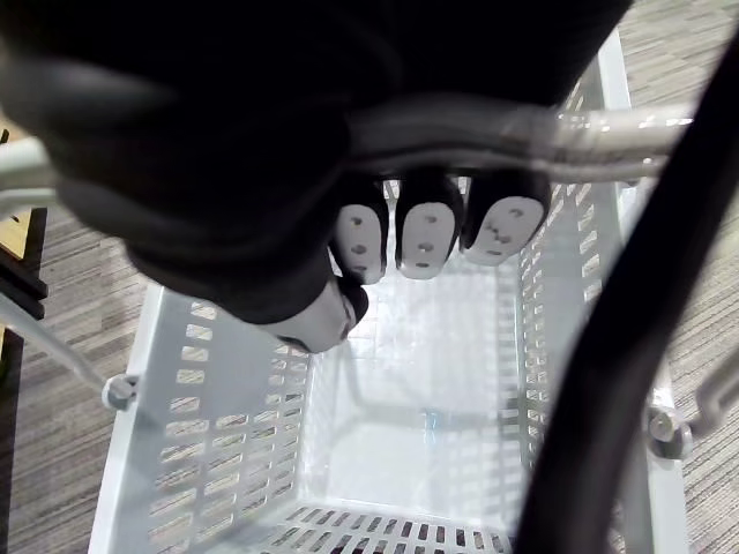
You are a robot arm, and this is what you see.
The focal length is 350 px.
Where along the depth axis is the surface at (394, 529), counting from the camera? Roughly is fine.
28 centimeters
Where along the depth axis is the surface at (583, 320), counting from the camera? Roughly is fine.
17 centimeters
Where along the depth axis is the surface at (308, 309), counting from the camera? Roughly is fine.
9 centimeters
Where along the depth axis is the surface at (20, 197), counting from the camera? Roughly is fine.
8 centimeters
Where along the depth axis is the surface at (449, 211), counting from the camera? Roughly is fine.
8 centimeters
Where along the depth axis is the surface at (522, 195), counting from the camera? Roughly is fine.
8 centimeters
